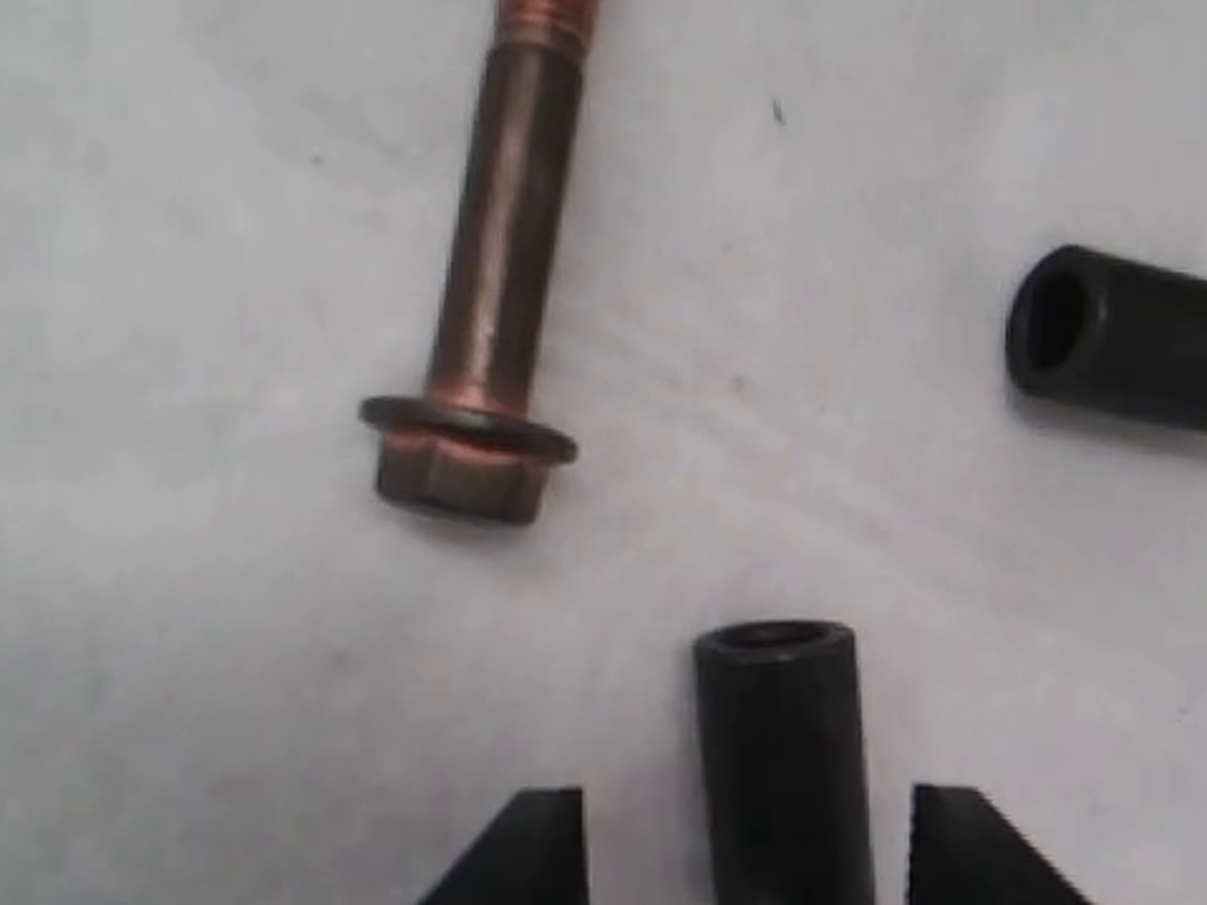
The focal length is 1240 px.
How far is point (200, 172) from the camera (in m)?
0.127
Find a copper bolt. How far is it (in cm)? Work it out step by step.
Location: (462, 447)
Edge pixels: (464, 515), (487, 60)
Apparent span = sqrt((487 - 464)**2 + (515 - 60)**2) = 456 px
Physical span ~ 4.7 cm
Depth = focal length * physical span / apparent span = 1240 * 4.7 / 456 = 12.8 cm
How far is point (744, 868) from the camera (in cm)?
14.1
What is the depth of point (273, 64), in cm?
12.8
